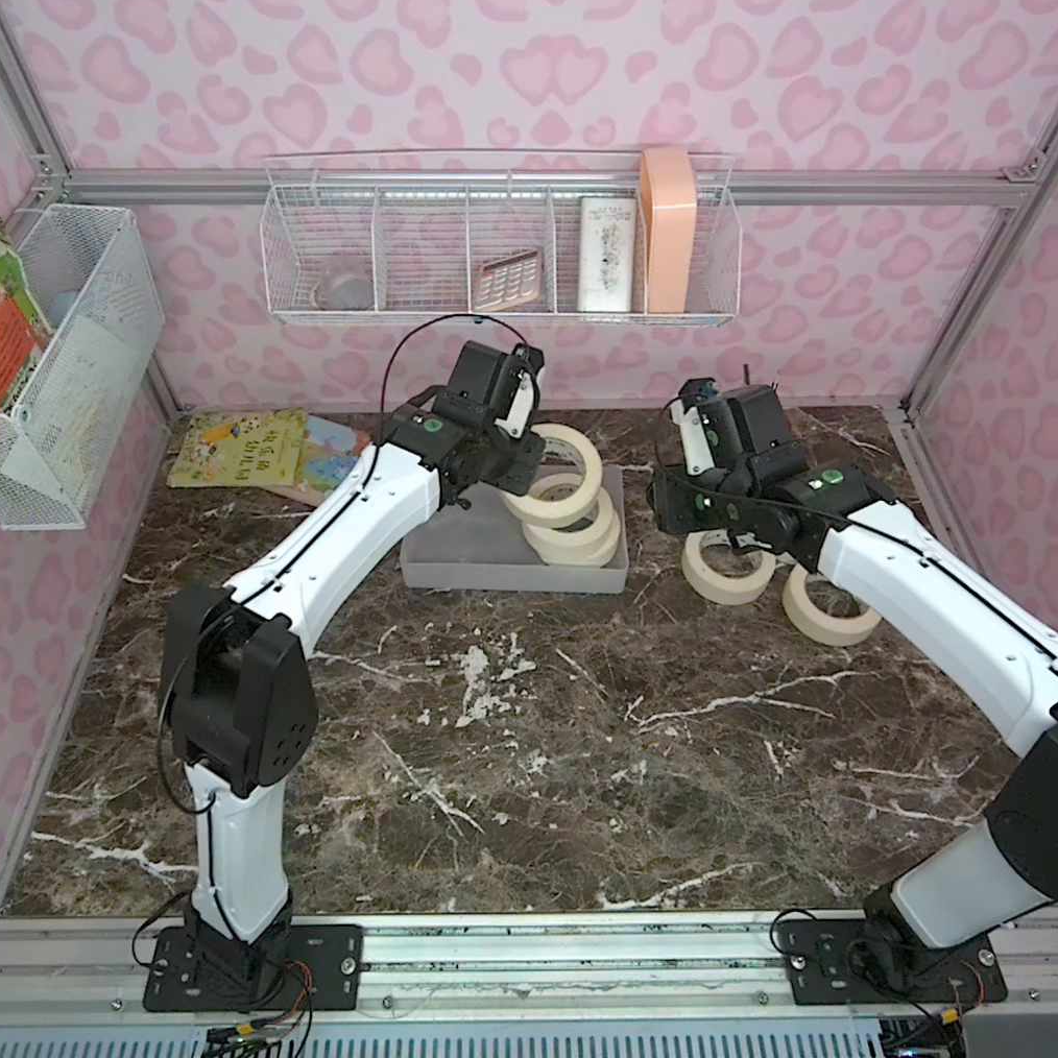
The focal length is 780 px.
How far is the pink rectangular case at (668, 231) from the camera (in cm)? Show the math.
Actual size ≈ 18.1 cm
Edge pixels: (668, 149), (668, 313)
Size in pixels = 313 - 149 = 164 px
Distance from the camera = focal length × actual size / size in pixels = 780 × 18.1 / 164 = 86.1 cm
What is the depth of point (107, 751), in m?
0.893
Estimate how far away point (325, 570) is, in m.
0.536
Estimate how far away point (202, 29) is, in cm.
85.3
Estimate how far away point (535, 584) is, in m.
1.016
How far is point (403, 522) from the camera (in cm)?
60.1
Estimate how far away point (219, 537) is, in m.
1.089
